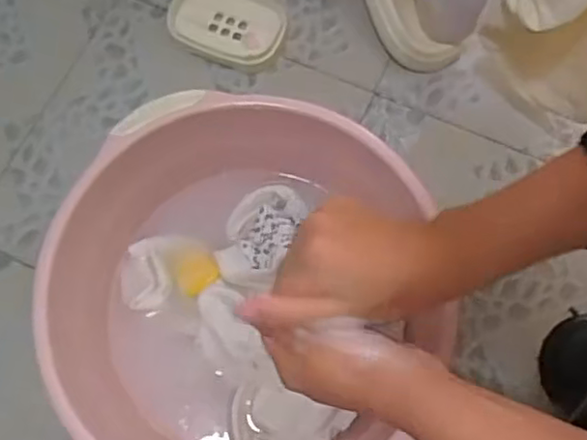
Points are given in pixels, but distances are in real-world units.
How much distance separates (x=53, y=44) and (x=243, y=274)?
13.19 inches

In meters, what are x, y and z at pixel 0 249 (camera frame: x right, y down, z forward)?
(-0.275, 0.027, 0.621)

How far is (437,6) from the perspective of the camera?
2.045ft

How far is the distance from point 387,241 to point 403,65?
0.347 m

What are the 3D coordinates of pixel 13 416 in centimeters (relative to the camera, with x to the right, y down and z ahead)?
(-23.9, 16.7, 56.9)

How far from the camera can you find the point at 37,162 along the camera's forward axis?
0.646 meters

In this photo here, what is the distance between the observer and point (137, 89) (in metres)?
0.670

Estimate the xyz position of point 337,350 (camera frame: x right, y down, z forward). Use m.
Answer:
(0.024, 0.071, 0.356)

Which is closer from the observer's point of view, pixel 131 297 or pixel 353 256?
pixel 353 256

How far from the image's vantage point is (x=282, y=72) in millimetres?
667

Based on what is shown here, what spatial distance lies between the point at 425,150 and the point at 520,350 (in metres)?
0.209

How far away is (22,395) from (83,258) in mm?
128

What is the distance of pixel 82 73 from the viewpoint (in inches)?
26.36

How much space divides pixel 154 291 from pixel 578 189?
1.205 feet

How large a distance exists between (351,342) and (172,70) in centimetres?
41.6

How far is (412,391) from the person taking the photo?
33.8 cm

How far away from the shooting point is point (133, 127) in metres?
0.518

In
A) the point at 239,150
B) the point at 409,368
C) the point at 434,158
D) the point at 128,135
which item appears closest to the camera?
the point at 409,368

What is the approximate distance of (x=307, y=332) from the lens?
14.42 inches

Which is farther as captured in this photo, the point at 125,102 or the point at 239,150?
the point at 125,102

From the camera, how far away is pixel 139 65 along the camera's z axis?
0.677m

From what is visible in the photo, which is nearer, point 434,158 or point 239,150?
point 239,150

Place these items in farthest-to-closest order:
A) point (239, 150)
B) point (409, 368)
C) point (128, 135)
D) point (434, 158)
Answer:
point (434, 158) > point (239, 150) > point (128, 135) > point (409, 368)
